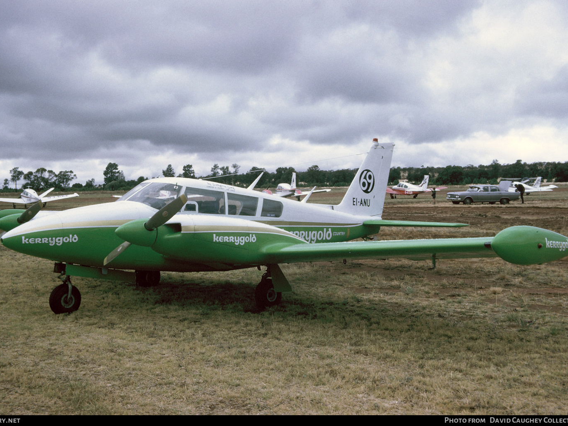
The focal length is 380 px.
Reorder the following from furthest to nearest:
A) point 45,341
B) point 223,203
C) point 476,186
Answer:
1. point 476,186
2. point 223,203
3. point 45,341

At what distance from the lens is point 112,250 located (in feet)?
21.2

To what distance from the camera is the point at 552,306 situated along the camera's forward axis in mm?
7071

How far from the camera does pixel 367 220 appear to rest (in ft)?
34.6

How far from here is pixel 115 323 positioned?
6.24 meters

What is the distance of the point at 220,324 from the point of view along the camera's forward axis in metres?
6.27

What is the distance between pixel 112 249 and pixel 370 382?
473cm

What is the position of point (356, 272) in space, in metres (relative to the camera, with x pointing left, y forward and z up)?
(-2.08, 10.81, -1.70)

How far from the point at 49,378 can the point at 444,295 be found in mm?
7254

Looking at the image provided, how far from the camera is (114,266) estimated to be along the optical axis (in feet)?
21.5

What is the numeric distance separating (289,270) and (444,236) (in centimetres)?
870

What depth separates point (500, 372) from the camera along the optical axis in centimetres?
445

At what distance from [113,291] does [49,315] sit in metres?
2.13

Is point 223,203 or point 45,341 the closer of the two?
point 45,341

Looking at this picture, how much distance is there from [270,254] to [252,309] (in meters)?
1.20

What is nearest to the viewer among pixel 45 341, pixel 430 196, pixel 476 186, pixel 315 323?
pixel 45 341

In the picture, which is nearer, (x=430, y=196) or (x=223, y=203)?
(x=223, y=203)

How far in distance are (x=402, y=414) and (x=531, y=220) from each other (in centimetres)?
2139

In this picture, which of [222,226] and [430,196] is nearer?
[222,226]

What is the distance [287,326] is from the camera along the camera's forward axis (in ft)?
20.2

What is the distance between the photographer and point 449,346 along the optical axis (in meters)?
5.28

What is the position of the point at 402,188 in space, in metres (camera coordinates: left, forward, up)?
(-16.68, 53.54, 3.48)

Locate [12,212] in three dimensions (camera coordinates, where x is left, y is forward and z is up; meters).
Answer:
(6.03, 8.19, 0.00)
